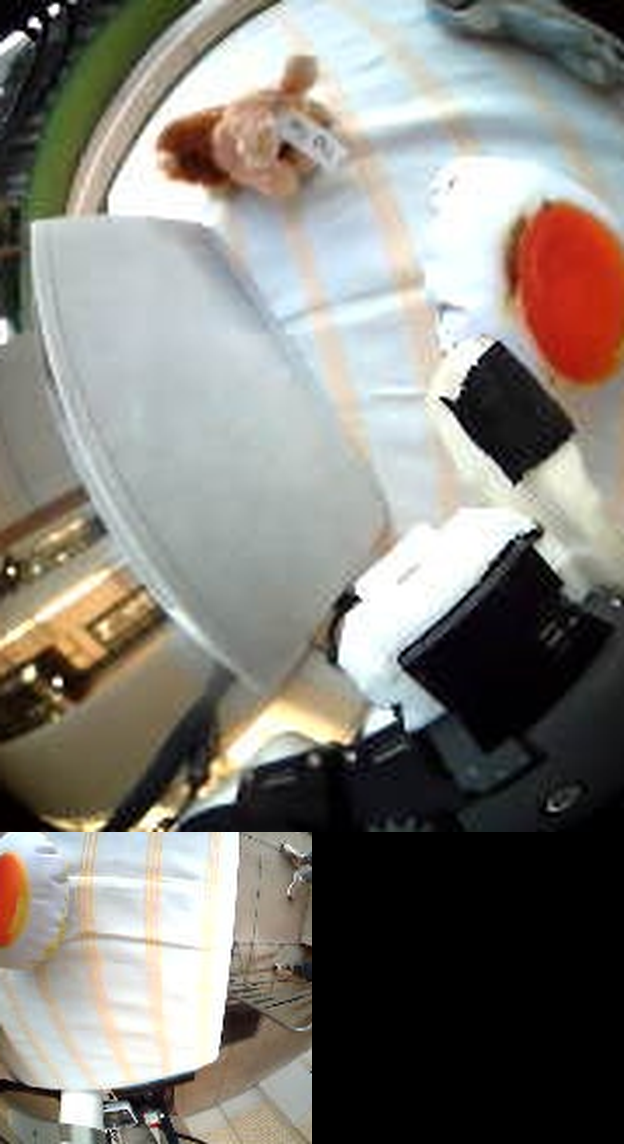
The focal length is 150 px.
When you look at this photo, can you tell me which of the two, the paved floor at pixel [276, 1053] or the spot at [290, 909], is positioned farther away from the camera that took it?
Answer: paved floor at pixel [276, 1053]
When you look at this photo, can you tell me which of the two, the spot at [225, 1074] or the striped tablecloth at pixel [158, 942], is positioned farther away from the camera that took it?
Answer: spot at [225, 1074]
When you look at this photo, can you tell me which of the two, the spot at [158, 950] or the spot at [98, 889], is positioned farther away from the camera that took it?
Answer: spot at [158, 950]
When you look at this photo, can you tell me which of the two, the spot at [102, 909] or the spot at [132, 1035], is positioned farther away from the camera that took it?
Answer: spot at [132, 1035]
Tell me the distance between the striped tablecloth at pixel [158, 942] and the paved floor at pixel [276, 1053]. Answer in m.
Answer: 2.717
Is the gap between the camera and the spot at [227, 918] smaller than 0.3 m? True or false?
Answer: True
